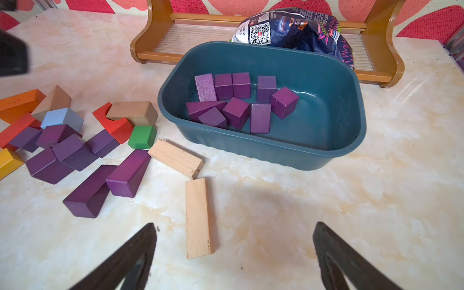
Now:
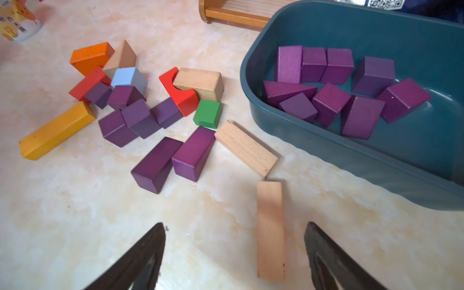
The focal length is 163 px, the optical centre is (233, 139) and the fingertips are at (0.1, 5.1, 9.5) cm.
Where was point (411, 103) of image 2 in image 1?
[287, 102]
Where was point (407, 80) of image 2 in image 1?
[283, 88]
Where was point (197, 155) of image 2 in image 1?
[130, 172]
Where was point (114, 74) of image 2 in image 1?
[45, 116]
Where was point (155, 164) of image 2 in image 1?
[90, 189]
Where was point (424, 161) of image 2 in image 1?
[304, 140]
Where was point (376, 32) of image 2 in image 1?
[260, 59]
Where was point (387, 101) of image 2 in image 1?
[273, 103]
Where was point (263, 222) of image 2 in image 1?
[190, 213]
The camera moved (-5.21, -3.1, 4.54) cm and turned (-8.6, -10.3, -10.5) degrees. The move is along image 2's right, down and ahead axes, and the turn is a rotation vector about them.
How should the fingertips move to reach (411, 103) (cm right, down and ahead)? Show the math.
Match in image 1: (287, 102)
Lens distortion: small
With the camera's turn undone = (287, 102) rotated by (8.6, 10.3, 10.5) degrees = (335, 86)
Parallax in x = 335 − 411 = -76 px
Pixels from centre = 335 − 233 = 102 px
Depth = (focal length × move right − pixels from centre × move ahead) ÷ parallax = (163 × (-5.21) − 102 × 4.54) ÷ (-76) = (-849.23 − 463.08) ÷ (-76) = -1312.31 ÷ (-76) = 17.3 cm
Right of the camera ≈ 19.1 cm
Down from the camera ≈ -3.5 cm
From the fingertips = (right, down, depth) − fingertips = (19.1, -3.5, 17.3) − (0.1, 5.1, 9.5) = (19.0, -8.6, 7.8) cm
Between the fingers? no
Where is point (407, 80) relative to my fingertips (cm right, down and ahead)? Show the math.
Match in image 1: (283, 88)
Lens distortion: small
With the camera's turn undone = (283, 88) rotated by (8.6, 10.3, 10.5) degrees = (334, 69)
Parallax in x = 334 − 407 = -73 px
Pixels from centre = 334 − 233 = 101 px
Depth = (focal length × move right − pixels from centre × move ahead) ÷ parallax = (163 × (-5.21) − 101 × 4.54) ÷ (-73) = (-849.23 − 458.54) ÷ (-73) = -1307.77 ÷ (-73) = 17.9 cm
Right of the camera ≈ 19.3 cm
Down from the camera ≈ -6.0 cm
From the fingertips = (right, down, depth) − fingertips = (19.3, -6.0, 17.9) − (0.1, 5.1, 9.5) = (19.2, -11.1, 8.4) cm
Between the fingers? no
